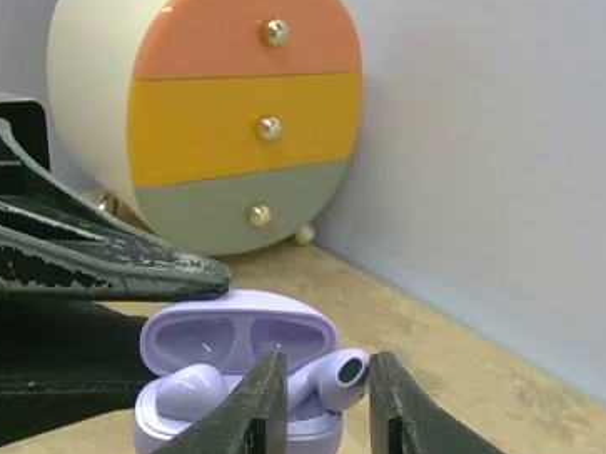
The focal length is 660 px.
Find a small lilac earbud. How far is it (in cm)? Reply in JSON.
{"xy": [186, 394], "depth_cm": 14.6}
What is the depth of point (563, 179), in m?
0.518
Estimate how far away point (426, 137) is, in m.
0.590
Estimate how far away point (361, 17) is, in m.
0.601
